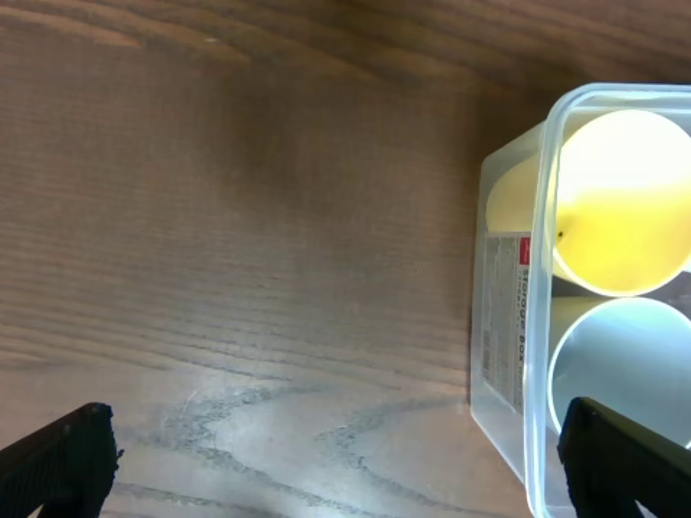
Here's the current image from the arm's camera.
**Question:** How far off is the point at (300, 356) from whoever took this picture?
**Answer:** 10.9 inches

**Question:** depth check: the point at (599, 298) vs the point at (46, 146), which is farther
**Answer:** the point at (46, 146)

**Question:** how far between the point at (267, 278) and the point at (599, 298)
**Answer:** 6.7 inches

**Question:** Range to the point at (267, 278)?
**Answer:** 10.7 inches

**Question:** How far is the point at (222, 61) from me, looking through this camera?
**Answer:** 10.4 inches

**Question:** camera to the point at (272, 363) distance pls
**Answer:** 10.8 inches

**Question:** How far away from the viewer does the point at (75, 81) sit?
**Answer:** 10.0 inches

